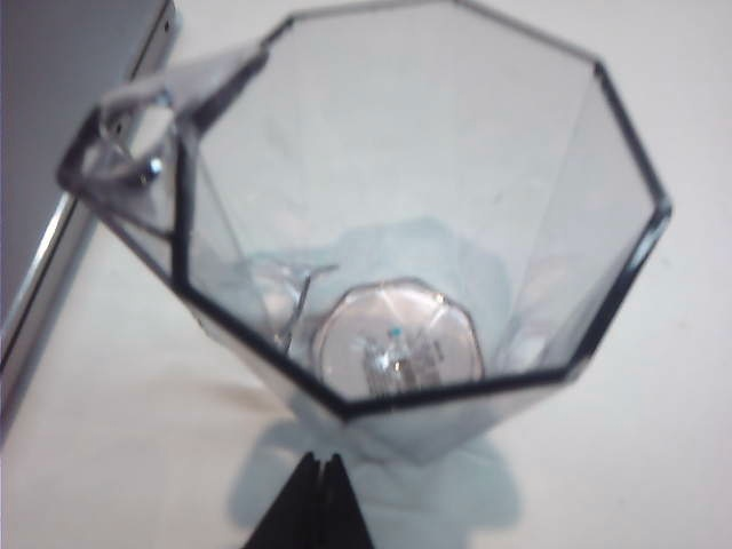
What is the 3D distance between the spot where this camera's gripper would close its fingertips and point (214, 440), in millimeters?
82

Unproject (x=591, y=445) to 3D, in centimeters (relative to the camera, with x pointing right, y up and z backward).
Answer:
(6.8, -5.3, -16.2)

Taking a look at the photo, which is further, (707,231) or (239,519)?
(707,231)

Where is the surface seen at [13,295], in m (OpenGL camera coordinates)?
(-0.116, -0.007, -0.169)

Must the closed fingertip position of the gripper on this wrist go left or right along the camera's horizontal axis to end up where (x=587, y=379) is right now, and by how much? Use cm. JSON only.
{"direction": "right", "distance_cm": 7.9}

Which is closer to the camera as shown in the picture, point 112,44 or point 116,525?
point 116,525

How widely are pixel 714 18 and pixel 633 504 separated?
0.225 meters

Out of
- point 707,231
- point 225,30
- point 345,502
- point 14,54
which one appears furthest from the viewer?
point 225,30

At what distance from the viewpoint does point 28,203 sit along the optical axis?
185 millimetres

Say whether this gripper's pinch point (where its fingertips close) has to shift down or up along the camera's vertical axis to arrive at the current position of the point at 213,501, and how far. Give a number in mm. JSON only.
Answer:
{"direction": "down", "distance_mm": 32}

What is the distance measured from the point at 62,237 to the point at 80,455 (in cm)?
7.5

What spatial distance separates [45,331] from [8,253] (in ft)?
0.095

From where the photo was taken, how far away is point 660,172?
20.6 centimetres

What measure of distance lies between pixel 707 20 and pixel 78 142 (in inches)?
11.13

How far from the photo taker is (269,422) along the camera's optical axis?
0.168m

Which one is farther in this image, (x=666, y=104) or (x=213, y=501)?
(x=666, y=104)

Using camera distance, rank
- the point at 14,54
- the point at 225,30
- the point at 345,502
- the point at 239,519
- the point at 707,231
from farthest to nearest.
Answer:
the point at 225,30, the point at 14,54, the point at 707,231, the point at 239,519, the point at 345,502

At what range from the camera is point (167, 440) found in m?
0.166

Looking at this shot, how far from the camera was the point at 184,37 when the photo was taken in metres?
0.249

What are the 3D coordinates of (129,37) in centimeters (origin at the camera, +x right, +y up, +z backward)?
(-10.3, 10.0, -22.1)

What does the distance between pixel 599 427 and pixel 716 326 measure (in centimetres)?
5.6

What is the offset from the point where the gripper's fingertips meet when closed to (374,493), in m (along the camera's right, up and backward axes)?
(0.010, -0.029, -0.062)

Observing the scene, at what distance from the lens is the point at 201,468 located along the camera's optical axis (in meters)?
0.162

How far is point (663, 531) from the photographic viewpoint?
0.494 feet

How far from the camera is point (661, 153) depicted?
0.210m

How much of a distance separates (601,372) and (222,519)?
0.128 m

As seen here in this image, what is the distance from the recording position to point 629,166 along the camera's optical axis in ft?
0.681
